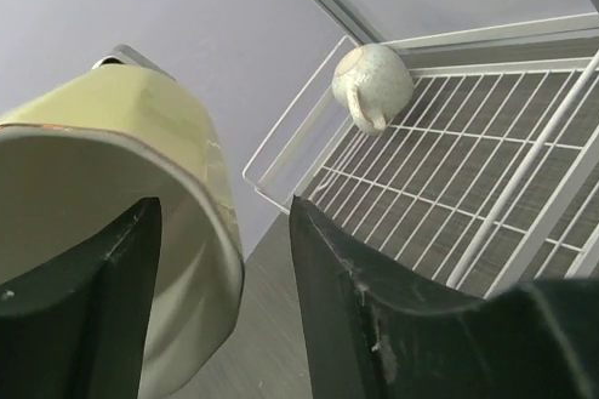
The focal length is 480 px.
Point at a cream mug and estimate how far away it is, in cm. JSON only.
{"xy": [371, 80], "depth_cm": 59.3}
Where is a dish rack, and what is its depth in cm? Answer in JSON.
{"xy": [489, 188], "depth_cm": 49.1}
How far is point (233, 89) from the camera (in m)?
0.82
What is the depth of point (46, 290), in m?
0.08
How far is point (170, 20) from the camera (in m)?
0.77
